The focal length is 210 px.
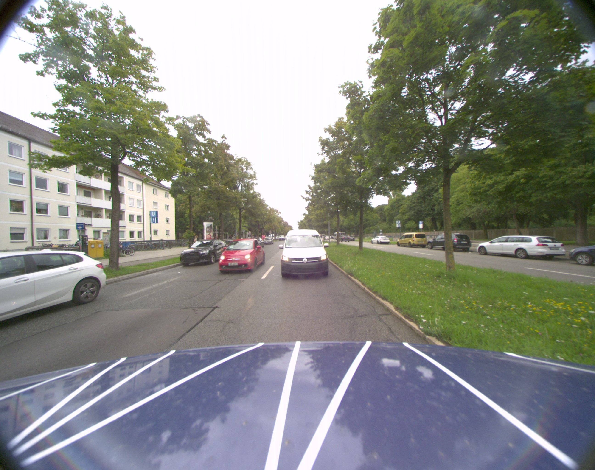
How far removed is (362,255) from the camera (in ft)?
43.2

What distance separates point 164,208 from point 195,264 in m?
42.9

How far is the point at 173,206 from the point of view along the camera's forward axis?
50.4 metres

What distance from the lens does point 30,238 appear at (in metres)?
22.8

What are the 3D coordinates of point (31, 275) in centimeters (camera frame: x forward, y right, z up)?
(440, -564, -80)

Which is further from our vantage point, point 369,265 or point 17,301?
point 369,265

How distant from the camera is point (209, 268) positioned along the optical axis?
38.8ft

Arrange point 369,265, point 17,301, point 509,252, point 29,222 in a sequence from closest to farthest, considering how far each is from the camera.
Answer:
point 17,301
point 369,265
point 509,252
point 29,222

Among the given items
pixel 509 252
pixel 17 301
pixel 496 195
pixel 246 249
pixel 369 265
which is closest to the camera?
pixel 17 301

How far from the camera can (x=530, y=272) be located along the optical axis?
854cm

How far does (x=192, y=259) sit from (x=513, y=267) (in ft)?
54.2

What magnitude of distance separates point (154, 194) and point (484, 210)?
5786 cm

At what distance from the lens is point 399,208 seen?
77.3 m

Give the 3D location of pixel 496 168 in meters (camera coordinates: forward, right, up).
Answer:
(4.73, 4.47, 1.56)

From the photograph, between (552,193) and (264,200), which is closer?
(552,193)

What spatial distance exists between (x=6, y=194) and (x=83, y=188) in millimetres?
9556

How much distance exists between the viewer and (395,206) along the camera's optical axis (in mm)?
79546

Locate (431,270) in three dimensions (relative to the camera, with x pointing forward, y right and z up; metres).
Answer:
(7.89, 5.01, -1.27)

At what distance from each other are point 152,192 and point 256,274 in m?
45.1

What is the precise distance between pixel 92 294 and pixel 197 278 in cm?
363

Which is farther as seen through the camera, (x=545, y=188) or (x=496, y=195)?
(x=496, y=195)

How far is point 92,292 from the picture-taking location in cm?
554

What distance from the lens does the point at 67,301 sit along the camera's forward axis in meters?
4.96
